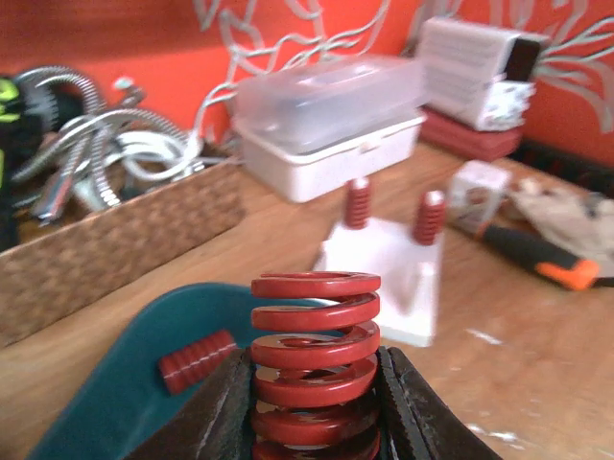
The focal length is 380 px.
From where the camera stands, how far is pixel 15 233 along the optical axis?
29.2 cm

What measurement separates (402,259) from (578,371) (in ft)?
0.59

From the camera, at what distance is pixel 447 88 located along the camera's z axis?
0.65 m

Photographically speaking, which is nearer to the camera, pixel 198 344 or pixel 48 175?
pixel 198 344

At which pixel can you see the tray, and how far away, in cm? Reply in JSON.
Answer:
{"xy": [106, 402], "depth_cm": 23.0}

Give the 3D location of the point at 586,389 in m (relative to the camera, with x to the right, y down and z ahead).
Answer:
(0.222, 0.126, 0.300)

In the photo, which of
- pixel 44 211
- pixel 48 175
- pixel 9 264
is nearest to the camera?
pixel 9 264

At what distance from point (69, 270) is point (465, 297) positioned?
367 mm

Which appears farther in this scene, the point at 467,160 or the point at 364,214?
the point at 467,160

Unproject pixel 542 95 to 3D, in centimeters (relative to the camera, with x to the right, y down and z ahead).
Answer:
(40.0, -24.4, 64.6)

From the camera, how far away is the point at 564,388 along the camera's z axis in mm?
300

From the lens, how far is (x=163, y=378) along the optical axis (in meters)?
0.26

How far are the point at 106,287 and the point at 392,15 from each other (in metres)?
0.66

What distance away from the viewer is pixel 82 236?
0.31 metres

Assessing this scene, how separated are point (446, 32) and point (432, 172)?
255 mm

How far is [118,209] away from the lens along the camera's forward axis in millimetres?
322

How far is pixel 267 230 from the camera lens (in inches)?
17.75

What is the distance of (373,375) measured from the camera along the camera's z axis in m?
0.08
